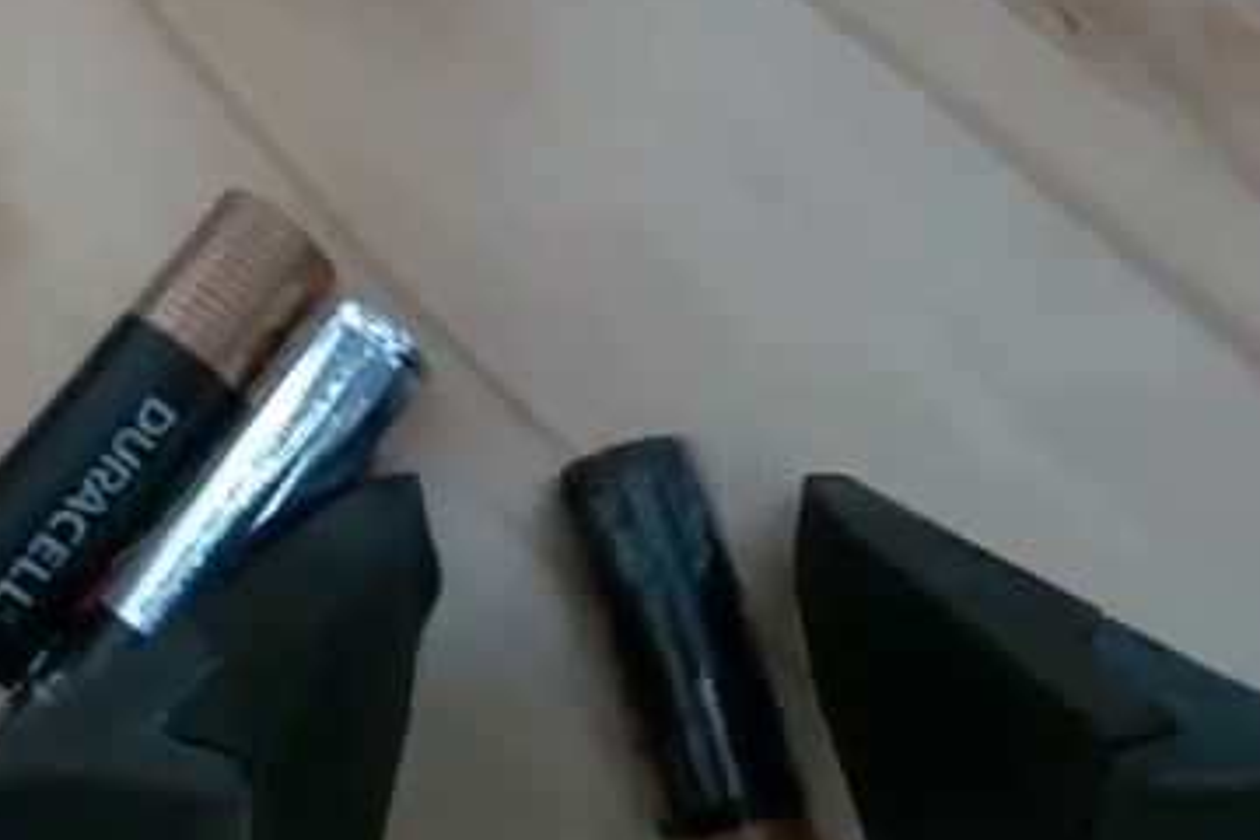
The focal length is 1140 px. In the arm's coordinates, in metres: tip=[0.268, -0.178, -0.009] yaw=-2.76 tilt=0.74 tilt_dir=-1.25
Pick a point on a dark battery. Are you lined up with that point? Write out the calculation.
Dark battery: pixel (663, 628)
Going straight down, the gripper lands at: (599, 527)
Gap right in the image: about 0.006 m
Gap up in the image: about -0.010 m
Image right, in the arm's axes = (cos(yaw), sin(yaw)) = (cos(-2.76), sin(-2.76)) = (-0.928, -0.372)
Image up, in the arm's axes = (-sin(yaw), cos(yaw)) = (0.372, -0.928)
Move = gap right * image right + gap up * image up = 0.006 * (-0.928, -0.372) + (-0.010) * (0.372, -0.928) = (-0.009, 0.007) m
New position = tip + move = (0.268, -0.178) + (-0.009, 0.007) = (0.259, -0.171) m
Length of the move = sqrt((-0.009)^2 + 0.007^2) = 0.011 m
Lined up (within 0.02 m)? 0.011 < 0.02, so yes
